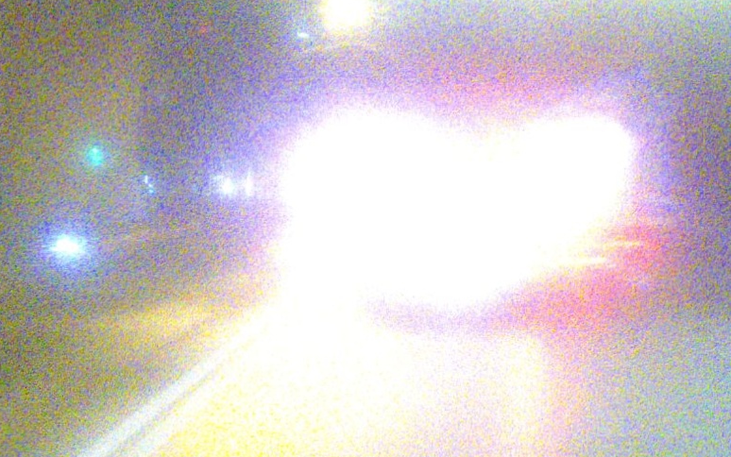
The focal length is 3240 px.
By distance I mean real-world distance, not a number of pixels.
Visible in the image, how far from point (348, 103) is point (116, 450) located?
2143 cm

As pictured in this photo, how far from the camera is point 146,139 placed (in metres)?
38.0

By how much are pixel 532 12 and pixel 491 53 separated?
0.68 metres

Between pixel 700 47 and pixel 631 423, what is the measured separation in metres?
4.46

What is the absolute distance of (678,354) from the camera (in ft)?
124

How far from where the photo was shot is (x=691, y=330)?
37.8m

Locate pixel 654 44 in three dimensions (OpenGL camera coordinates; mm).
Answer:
(3383, 2145, -37863)

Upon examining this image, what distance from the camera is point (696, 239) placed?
3787cm

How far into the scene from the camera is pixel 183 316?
125 ft

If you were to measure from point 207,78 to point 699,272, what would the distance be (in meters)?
6.19

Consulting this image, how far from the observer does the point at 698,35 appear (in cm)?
3789

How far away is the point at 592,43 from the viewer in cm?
3792

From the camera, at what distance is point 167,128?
3804 cm

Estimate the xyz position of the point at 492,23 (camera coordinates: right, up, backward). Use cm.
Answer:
(149, 239, -3796)

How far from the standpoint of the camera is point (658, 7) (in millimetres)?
37901

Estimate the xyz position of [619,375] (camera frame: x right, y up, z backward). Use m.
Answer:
(2.97, -1.71, -37.93)

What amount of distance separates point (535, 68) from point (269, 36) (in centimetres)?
314

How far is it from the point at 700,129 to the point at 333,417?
17.9 ft
